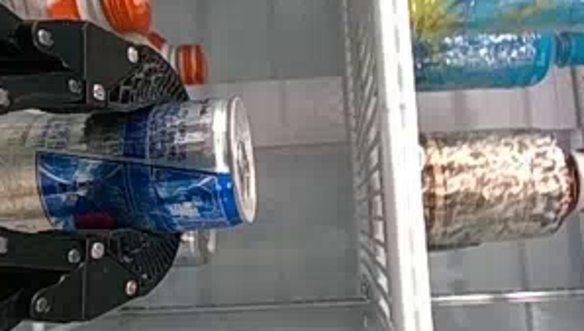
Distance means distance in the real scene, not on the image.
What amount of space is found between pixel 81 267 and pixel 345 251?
41.0cm

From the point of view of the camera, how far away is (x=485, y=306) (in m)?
0.43

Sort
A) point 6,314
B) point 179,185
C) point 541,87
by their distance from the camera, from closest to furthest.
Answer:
point 6,314, point 179,185, point 541,87

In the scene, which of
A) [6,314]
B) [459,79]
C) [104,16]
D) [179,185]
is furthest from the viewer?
[459,79]

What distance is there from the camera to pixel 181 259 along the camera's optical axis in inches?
14.38

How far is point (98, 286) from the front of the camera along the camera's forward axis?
132 millimetres

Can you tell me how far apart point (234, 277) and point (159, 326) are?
0.11 meters

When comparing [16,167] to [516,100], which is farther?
[516,100]

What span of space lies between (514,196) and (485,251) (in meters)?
0.33

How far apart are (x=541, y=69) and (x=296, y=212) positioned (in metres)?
0.30

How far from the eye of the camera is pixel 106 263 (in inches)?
5.31

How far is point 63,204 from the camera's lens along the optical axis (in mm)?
156

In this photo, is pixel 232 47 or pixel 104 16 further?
pixel 232 47

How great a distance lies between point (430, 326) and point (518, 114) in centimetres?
41.3

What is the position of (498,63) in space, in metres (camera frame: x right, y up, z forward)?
(0.174, 0.086, 0.347)

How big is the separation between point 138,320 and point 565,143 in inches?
20.90

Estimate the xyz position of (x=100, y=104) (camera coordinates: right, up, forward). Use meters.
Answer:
(-0.061, 0.019, 0.140)

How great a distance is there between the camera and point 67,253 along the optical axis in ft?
0.40

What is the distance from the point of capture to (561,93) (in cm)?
49.1

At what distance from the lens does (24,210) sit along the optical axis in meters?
0.16

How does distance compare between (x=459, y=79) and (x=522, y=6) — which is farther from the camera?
(x=459, y=79)

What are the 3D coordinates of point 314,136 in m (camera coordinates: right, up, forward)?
(0.028, 0.036, 0.520)

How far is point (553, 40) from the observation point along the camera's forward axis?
0.34m
